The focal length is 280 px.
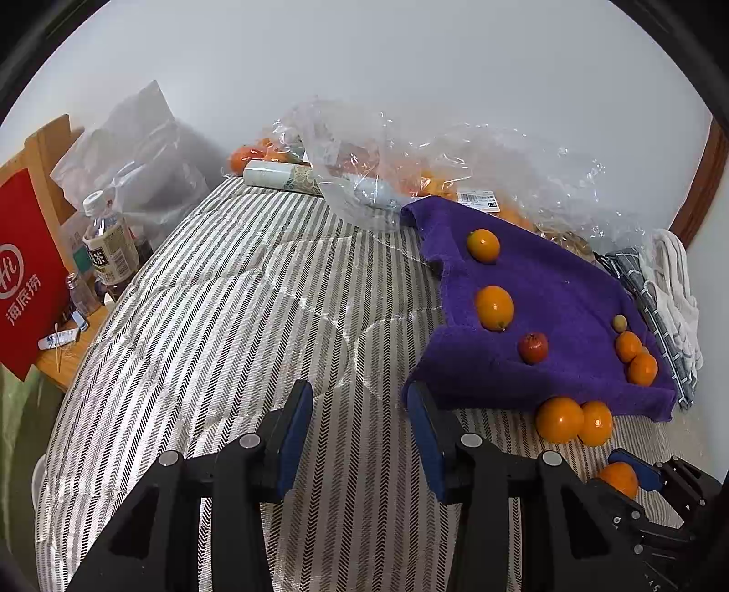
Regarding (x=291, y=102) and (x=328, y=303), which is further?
(x=291, y=102)

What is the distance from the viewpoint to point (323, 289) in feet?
0.636

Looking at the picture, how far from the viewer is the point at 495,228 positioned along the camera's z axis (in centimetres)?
27.4

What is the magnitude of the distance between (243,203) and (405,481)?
0.909 ft

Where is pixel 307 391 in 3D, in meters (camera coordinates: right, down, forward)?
(-0.022, 0.030, 0.108)

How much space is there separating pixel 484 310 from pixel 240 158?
30.8 cm

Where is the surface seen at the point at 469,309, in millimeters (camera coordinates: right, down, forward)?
(63, -4, 156)

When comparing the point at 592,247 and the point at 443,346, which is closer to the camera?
the point at 443,346

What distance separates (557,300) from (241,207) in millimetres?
346

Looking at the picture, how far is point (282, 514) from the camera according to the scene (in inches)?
3.81

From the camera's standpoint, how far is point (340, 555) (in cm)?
8.9

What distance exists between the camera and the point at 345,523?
10.0cm

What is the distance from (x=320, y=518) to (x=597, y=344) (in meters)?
0.303

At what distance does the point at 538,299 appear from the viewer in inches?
9.53

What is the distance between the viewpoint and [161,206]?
301 mm

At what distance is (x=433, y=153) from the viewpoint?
31.8 cm

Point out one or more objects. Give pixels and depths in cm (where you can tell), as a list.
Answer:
- towel [547,310]: 23.4 cm
- red bag [28,273]
- bottle [110,246]
- white cloth [670,292]

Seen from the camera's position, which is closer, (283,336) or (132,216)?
(283,336)
